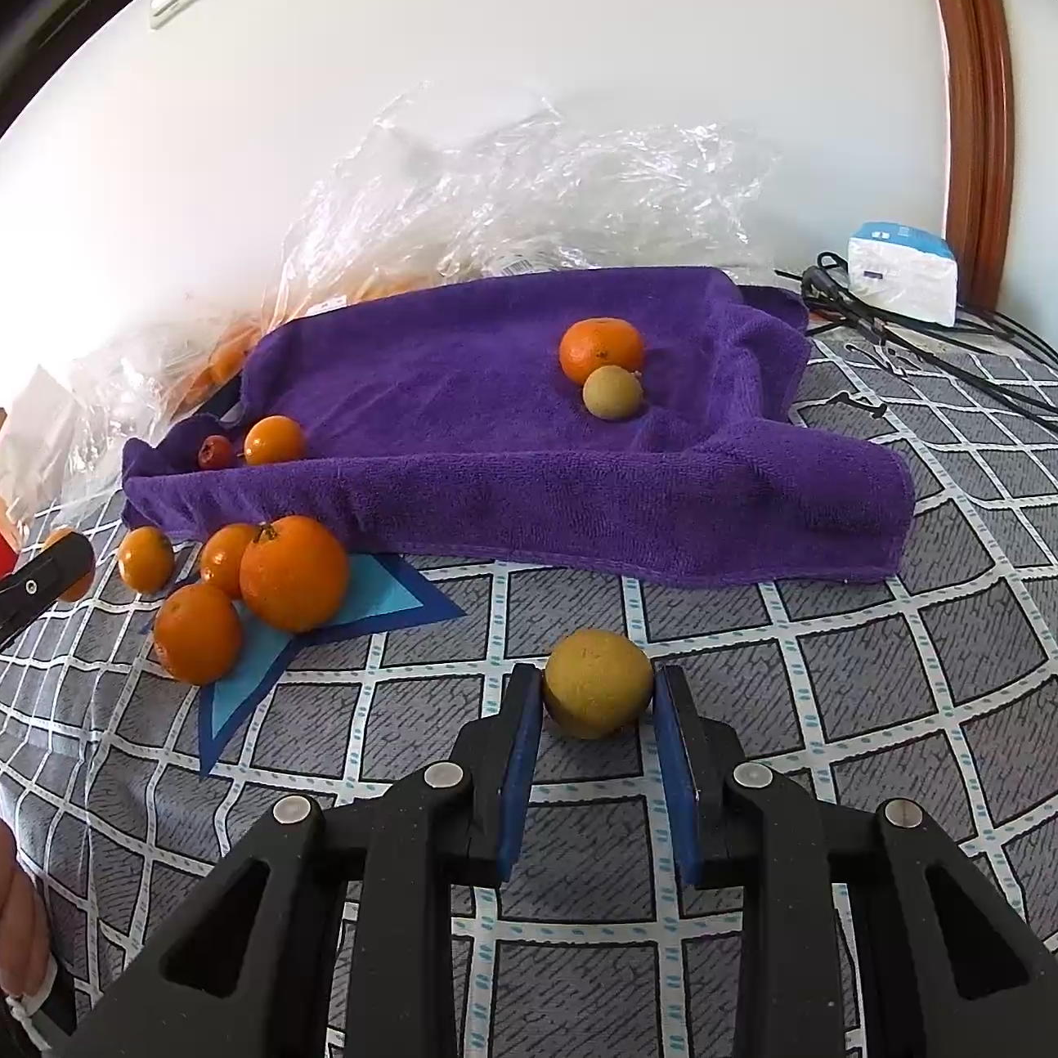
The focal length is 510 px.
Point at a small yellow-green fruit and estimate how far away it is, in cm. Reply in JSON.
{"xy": [598, 675], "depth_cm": 10.9}
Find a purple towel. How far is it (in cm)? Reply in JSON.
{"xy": [449, 436], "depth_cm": 22.4}
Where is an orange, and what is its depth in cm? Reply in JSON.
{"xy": [294, 572], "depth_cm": 14.3}
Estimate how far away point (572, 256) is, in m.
0.31
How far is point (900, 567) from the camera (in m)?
0.14
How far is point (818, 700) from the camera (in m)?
0.12
